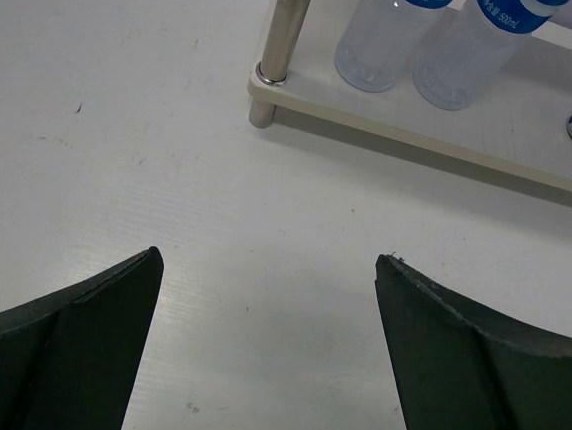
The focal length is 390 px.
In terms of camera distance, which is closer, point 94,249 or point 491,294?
point 94,249

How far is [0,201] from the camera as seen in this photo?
31.4 cm

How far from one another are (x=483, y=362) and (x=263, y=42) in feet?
1.085

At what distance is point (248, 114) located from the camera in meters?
0.404

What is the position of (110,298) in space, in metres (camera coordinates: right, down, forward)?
(-0.049, 0.023, 0.107)

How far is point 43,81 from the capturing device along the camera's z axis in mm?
364

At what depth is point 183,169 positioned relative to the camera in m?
0.362

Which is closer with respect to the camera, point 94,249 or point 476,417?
point 476,417

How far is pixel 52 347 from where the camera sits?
0.264 feet

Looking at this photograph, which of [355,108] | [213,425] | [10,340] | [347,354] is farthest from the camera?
[355,108]

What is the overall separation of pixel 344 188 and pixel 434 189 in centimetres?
10.4

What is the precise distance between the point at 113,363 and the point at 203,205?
0.250 m

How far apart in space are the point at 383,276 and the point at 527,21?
0.865 ft

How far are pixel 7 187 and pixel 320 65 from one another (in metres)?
0.292

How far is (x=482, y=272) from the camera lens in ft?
1.294

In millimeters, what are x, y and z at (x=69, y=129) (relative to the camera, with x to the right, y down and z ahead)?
(-197, -78, 352)

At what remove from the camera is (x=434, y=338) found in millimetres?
93

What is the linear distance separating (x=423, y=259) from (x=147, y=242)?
26.0 centimetres

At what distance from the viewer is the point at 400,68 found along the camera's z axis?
35.4cm

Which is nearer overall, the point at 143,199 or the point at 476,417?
the point at 476,417

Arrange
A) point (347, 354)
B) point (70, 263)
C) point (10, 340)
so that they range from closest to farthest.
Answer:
point (10, 340)
point (70, 263)
point (347, 354)

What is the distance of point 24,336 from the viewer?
0.072 m

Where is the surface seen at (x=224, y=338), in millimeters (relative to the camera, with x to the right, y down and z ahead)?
(-50, 99, 313)
